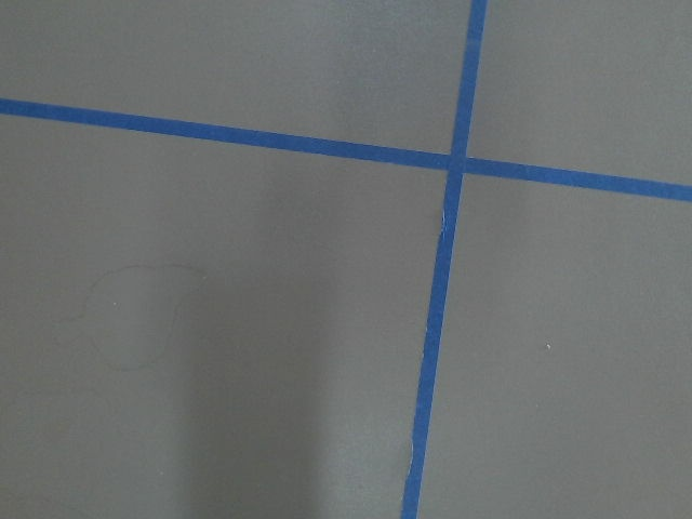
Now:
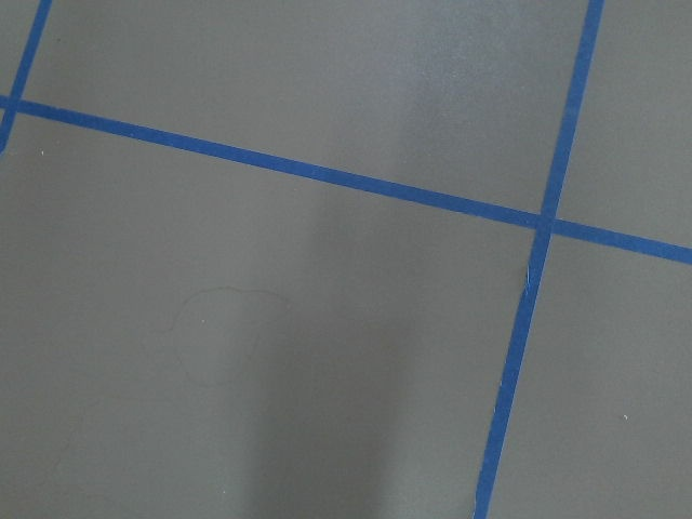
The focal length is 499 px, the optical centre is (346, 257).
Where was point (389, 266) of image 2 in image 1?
[303, 224]
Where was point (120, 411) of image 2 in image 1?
[40, 407]
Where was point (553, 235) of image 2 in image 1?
[465, 174]
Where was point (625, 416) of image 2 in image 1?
[548, 346]
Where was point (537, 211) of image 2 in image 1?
[448, 151]
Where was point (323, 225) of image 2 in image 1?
[230, 188]
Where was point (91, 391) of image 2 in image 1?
[5, 391]
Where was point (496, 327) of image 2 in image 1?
[417, 273]
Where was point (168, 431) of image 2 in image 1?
[93, 421]
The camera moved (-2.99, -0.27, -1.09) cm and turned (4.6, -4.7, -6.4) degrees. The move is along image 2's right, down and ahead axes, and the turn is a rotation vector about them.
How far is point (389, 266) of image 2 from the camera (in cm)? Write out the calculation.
Same point in image 1: (303, 224)
Lens distortion: small
Corrected for the turn = (303, 224) rotated by (-4.6, 4.7, 6.4) degrees = (346, 262)
Shift in x = 346 - 389 = -43 px
Pixels from centre = 346 - 346 = 0 px
Depth = (focal length × move right - pixels from centre × move ahead) / shift = (499 × (-2.99) - 0 × (-1.09)) / (-43) = (-1492.01 - 0) / (-43) = -1492.01 / (-43) = 34.7 cm
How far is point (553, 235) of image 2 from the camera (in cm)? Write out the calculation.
Same point in image 1: (465, 174)
Lens distortion: small
Corrected for the turn = (465, 174) rotated by (-4.6, 4.7, 6.4) degrees = (514, 229)
Shift in x = 514 - 553 = -39 px
Pixels from centre = 514 - 346 = 168 px
Depth = (focal length × move right - pixels from centre × move ahead) / shift = (499 × (-2.99) - 168 × (-1.09)) / (-39) = (-1492.01 - (-183.12)) / (-39) = -1308.89 / (-39) = 33.6 cm
